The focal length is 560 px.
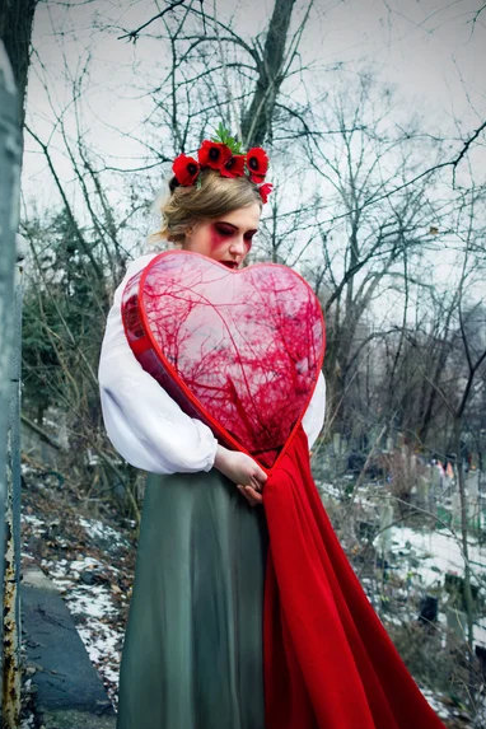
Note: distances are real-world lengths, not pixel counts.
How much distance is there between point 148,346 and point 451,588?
422 cm

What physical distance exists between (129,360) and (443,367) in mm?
3146

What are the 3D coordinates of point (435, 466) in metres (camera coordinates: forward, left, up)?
(5.04, -1.74, -0.92)

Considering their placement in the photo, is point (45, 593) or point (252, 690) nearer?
point (252, 690)

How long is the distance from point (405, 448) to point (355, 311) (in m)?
1.28

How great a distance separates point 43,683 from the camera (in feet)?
6.54

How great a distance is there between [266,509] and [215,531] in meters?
0.14

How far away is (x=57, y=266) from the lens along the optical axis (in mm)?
4515

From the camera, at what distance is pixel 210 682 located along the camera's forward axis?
1.37 meters

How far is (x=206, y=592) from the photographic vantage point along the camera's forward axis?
140 centimetres

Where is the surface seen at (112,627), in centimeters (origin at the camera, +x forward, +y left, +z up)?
(292, 69, -139)

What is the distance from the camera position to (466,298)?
3558mm

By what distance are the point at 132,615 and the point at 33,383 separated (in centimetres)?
670

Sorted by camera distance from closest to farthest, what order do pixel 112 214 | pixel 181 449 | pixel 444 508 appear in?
pixel 181 449 < pixel 112 214 < pixel 444 508

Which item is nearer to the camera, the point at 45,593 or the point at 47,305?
the point at 45,593

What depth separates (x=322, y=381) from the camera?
70.0 inches

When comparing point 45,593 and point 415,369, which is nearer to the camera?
point 45,593

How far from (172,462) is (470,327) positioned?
2778 millimetres

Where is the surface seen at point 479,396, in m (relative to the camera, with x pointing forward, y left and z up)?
(4.04, -1.71, -0.23)

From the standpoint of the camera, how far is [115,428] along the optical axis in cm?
140

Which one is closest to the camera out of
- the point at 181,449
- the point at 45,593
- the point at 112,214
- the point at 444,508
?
the point at 181,449

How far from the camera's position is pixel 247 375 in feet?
4.98

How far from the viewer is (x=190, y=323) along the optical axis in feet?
4.83
